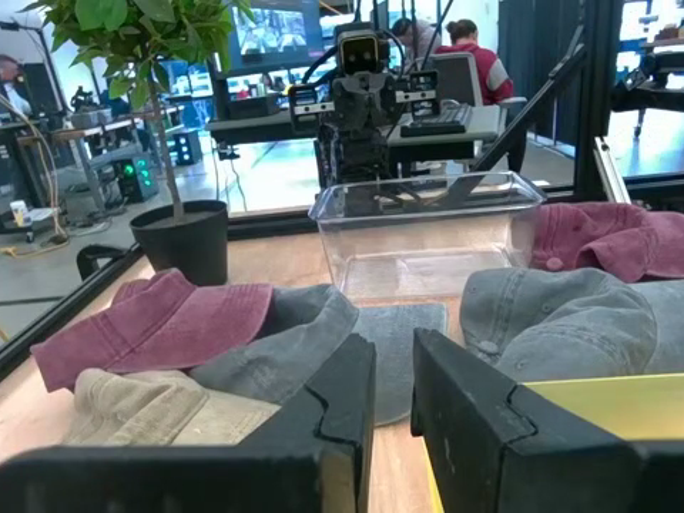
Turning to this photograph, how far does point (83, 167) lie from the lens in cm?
439.1

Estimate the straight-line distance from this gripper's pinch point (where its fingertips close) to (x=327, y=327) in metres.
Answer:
0.254

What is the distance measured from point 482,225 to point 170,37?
1.273ft

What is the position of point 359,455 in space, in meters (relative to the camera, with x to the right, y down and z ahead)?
(0.002, 0.026, 0.060)

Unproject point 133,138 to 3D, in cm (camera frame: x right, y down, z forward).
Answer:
(-222.6, -125.2, 492.6)

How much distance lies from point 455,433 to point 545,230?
53.6cm

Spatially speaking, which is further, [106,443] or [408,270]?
[408,270]

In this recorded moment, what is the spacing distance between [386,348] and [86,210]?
15.438 feet

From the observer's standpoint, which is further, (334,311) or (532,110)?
(532,110)

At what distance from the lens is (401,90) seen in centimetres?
56.1

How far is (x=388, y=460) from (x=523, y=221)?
297 millimetres

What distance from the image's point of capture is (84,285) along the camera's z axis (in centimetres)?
62.1

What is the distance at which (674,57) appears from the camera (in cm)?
75.6

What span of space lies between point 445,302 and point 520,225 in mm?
114

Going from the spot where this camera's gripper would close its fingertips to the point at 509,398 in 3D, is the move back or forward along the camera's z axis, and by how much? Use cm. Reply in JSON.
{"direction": "back", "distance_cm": 3.9}

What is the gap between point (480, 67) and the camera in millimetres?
2850

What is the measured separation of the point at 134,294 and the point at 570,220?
18.82 inches

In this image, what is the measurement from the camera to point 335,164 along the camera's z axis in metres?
0.702

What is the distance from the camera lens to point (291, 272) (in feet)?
2.065

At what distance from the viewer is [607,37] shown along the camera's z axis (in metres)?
0.656

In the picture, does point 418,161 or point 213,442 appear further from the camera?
point 418,161

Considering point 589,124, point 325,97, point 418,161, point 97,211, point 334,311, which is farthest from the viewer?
point 97,211

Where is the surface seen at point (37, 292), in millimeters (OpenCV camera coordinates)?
(-1952, 234, 2948)

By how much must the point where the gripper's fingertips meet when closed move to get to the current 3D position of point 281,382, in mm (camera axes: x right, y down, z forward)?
(-55, 71, 222)

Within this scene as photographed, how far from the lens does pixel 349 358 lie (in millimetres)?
88

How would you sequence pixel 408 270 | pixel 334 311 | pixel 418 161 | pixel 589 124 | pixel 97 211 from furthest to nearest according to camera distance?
pixel 97 211 → pixel 418 161 → pixel 589 124 → pixel 408 270 → pixel 334 311

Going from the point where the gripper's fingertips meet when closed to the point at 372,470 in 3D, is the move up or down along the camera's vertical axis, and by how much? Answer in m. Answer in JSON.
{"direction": "down", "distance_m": 0.120}
